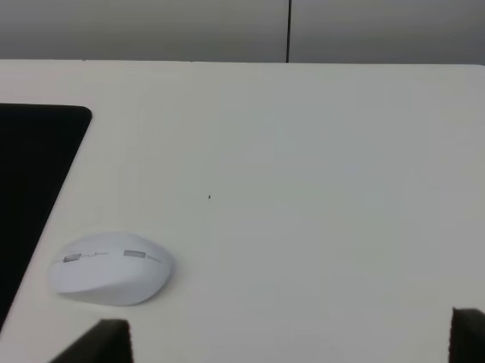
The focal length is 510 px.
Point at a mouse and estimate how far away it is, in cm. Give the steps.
Location: (112, 269)
Edge pixels: (52, 262), (171, 274)
Apparent span = sqrt((171 - 52)**2 + (274 - 262)**2) = 120 px
Physical span ~ 9.0 cm
Distance from the camera = focal length * physical span / apparent span = 510 * 9.0 / 120 = 38.2 cm
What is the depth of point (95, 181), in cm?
51.4
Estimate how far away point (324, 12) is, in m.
0.710
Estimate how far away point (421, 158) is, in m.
0.538
